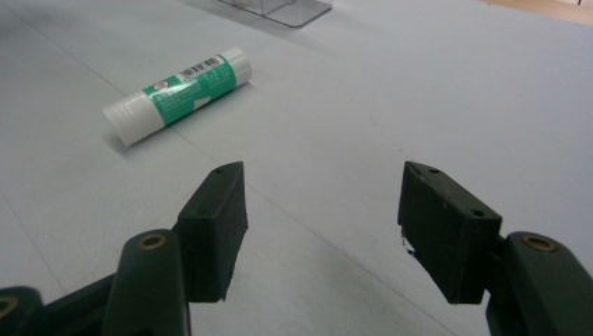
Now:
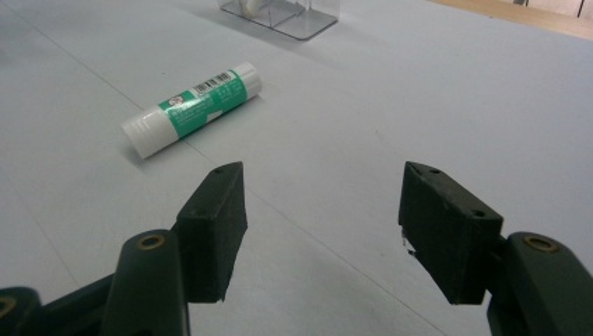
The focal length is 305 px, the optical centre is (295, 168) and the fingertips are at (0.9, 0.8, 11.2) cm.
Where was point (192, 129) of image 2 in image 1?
[179, 117]
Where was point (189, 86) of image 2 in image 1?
[176, 71]
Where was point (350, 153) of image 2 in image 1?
[343, 139]
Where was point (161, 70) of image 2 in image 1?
[149, 58]
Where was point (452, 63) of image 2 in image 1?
[449, 49]
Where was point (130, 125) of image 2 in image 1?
[113, 111]
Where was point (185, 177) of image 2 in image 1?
[171, 164]
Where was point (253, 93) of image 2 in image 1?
[243, 79]
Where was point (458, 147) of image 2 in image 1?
[455, 133]
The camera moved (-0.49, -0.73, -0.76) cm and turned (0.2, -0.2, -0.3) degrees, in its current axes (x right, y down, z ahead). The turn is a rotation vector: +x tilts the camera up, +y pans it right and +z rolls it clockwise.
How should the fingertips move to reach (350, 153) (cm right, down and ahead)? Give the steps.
Same point in image 1: (343, 139)
Lens distortion: small
With the camera's turn undone = (343, 139) rotated by (-0.2, 0.2, 0.3) degrees = (344, 140)
Parallax in y = 140 - 153 = -13 px
Pixels from centre = 140 - 168 = -28 px
Depth = (focal length · move down - pixels from centre · move ahead) / parallax = (305 · (-0.73) - (-28) · (-0.76)) / (-13) = (-222.65 - 21.28) / (-13) = -243.93 / (-13) = 18.8 cm
Right of the camera = (x - centre x) · depth / focal length = (350 - 295) · 18.8 / 305 = 3.4 cm
Down from the camera = (y - centre y) · depth / focal length = (153 - 168) · 18.8 / 305 = -0.9 cm
Offset = (right, down, depth) - fingertips = (3.4, -0.9, 18.8) - (0.9, 0.8, 11.2) = (2.5, -1.7, 7.6) cm
Between the fingers? no
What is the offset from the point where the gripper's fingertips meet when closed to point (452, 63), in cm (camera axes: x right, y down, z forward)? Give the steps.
Same point in image 1: (449, 49)
Lens distortion: small
With the camera's turn undone = (449, 49) rotated by (-0.2, 0.2, 0.3) degrees = (451, 51)
Parallax in y = 51 - 63 = -12 px
Pixels from centre = 51 - 168 = -117 px
Depth = (focal length · move down - pixels from centre · move ahead) / parallax = (305 · (-0.73) - (-117) · (-0.76)) / (-12) = (-222.65 - 88.92) / (-12) = -311.57 / (-12) = 26.0 cm
Right of the camera ≈ 13.6 cm
Down from the camera ≈ -9.0 cm
Offset = (right, down, depth) - fingertips = (13.6, -9.0, 26.0) - (0.9, 0.8, 11.2) = (12.7, -9.8, 14.8) cm
Between the fingers? no
